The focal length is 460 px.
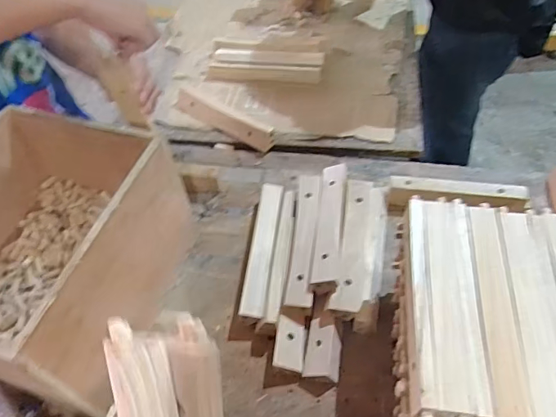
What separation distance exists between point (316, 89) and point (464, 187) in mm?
398

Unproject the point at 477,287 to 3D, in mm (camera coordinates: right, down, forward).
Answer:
(218, 86, 503)

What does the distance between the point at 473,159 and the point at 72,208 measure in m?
1.635

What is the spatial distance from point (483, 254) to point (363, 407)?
10.40 inches

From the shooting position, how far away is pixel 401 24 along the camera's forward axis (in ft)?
3.739

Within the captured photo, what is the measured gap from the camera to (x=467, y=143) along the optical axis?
132.9 centimetres

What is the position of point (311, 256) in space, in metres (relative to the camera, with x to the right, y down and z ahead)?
(0.050, 0.073, 0.704)

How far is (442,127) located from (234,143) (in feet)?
1.871

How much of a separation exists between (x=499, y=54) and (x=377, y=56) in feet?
0.892

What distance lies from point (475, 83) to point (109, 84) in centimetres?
83.5

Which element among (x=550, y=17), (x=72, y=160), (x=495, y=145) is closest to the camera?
(x=72, y=160)

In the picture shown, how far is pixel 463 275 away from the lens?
1.682ft

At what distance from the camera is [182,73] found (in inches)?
41.75

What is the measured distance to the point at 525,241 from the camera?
20.94 inches

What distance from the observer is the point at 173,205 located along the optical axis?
0.679 metres

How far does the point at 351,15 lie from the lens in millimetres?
1179

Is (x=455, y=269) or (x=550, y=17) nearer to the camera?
(x=455, y=269)

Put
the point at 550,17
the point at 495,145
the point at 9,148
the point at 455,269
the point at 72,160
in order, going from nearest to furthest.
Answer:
the point at 455,269 → the point at 9,148 → the point at 72,160 → the point at 550,17 → the point at 495,145

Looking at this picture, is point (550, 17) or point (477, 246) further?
point (550, 17)

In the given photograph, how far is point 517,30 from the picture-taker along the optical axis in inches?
39.51

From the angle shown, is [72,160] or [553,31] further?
[553,31]

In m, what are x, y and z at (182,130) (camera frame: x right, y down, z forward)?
(-0.198, -0.163, 0.969)

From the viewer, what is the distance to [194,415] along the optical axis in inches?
12.59
